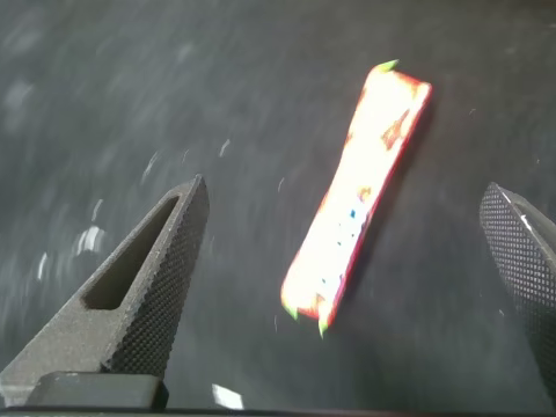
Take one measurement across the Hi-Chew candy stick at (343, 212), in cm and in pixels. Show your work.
Physical size ~ 12.9 cm
Opposite edges: (301, 312), (403, 75)
Size in pixels = sqrt((403 - 301)**2 + (312 - 75)**2) = 258 px
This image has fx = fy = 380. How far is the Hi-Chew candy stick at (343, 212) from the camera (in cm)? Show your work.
Depth = focal length * physical size / size in pixels = 380 * 12.9 / 258 = 19.0 cm
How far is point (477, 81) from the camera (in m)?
0.184
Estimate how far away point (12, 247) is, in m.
0.252
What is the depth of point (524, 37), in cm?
17.9
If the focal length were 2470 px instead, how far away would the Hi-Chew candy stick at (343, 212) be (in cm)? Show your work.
Depth = focal length * physical size / size in pixels = 2470 * 12.9 / 258 = 123.5 cm
